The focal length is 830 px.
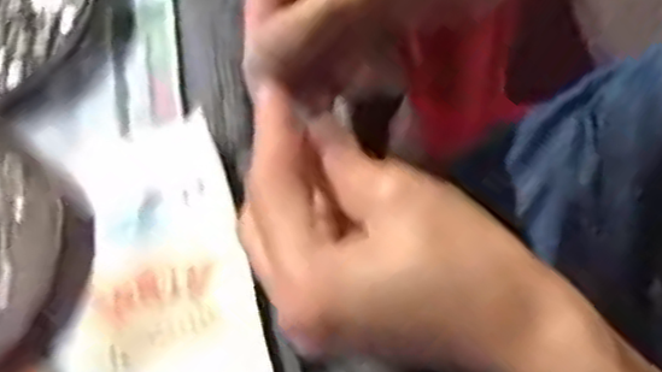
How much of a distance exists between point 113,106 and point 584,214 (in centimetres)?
23.1

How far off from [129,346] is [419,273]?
0.14 meters

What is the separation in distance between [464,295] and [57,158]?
201mm

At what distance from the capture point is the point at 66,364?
32.8 centimetres

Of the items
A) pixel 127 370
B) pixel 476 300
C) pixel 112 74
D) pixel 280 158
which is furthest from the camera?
pixel 112 74

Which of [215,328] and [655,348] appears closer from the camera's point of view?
[215,328]

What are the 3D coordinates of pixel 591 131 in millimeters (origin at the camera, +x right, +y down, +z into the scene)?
(139, -29, 430)

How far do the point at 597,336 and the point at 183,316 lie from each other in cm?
16.2

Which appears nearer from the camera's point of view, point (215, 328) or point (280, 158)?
point (280, 158)

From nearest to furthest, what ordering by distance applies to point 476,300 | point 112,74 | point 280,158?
1. point 476,300
2. point 280,158
3. point 112,74

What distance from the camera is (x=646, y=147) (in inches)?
15.83

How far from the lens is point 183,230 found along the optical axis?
1.117ft

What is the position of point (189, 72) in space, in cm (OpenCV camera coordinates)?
(-6.2, -5.0, 37.4)

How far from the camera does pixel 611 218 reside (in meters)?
0.40

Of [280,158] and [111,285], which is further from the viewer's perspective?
[111,285]

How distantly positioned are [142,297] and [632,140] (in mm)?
249

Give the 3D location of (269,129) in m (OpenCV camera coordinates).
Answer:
(-0.020, -0.019, 0.279)

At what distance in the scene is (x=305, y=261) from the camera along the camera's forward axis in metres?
0.25

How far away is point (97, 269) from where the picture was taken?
1.108ft

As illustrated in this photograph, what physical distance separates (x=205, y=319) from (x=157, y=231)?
0.148ft

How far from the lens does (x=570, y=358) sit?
230 millimetres

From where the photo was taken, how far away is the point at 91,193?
351 millimetres

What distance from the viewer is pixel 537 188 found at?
0.43m
